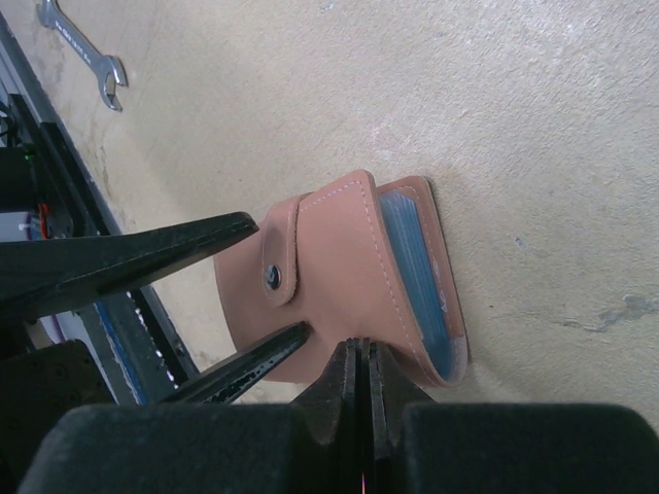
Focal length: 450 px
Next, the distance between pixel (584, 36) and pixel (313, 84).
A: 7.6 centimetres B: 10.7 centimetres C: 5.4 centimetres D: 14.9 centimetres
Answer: B
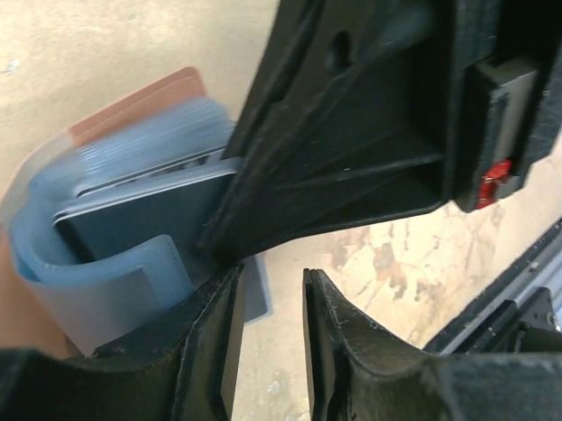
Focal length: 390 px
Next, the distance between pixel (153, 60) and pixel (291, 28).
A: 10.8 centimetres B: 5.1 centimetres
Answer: A
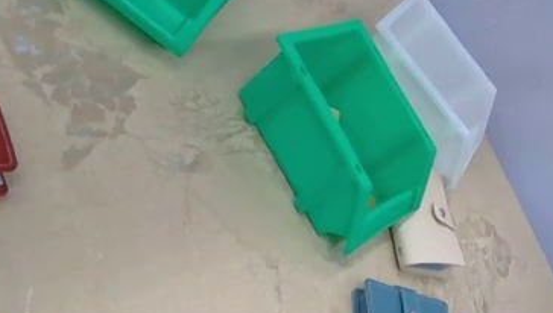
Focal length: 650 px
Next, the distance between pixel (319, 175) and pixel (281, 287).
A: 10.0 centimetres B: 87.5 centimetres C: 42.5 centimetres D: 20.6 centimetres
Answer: A
